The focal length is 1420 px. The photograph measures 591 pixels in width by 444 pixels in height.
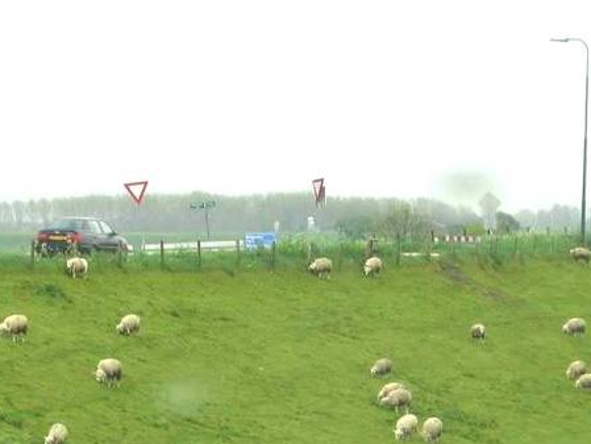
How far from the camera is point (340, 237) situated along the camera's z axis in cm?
7211

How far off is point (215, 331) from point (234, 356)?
2.32m

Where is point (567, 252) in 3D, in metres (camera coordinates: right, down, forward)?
(13.60, 1.51, 70.83)

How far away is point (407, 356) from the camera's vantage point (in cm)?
4650

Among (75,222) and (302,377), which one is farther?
(75,222)

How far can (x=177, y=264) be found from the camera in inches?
1994

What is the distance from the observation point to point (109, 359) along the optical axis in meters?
38.2

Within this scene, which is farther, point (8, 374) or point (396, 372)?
point (396, 372)

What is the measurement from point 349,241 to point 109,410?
2974cm

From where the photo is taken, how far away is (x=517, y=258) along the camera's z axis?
217 feet

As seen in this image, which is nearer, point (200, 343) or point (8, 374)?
point (8, 374)

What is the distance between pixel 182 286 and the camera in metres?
48.4

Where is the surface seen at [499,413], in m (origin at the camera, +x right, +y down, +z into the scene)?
(6.08, 5.69, 42.33)

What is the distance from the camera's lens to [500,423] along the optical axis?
41.1 meters

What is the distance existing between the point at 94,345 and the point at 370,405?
8.05 m

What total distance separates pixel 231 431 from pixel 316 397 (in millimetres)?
5173

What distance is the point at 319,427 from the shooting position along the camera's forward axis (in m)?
37.4

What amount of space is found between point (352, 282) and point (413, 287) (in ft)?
9.57

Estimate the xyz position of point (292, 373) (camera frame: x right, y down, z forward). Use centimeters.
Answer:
(-8, 446, 4188)

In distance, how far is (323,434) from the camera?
36839 mm

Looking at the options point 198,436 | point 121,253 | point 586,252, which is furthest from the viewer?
point 586,252

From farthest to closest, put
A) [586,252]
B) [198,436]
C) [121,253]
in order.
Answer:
[586,252] > [121,253] > [198,436]

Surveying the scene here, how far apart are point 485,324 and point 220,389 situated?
57.4 feet
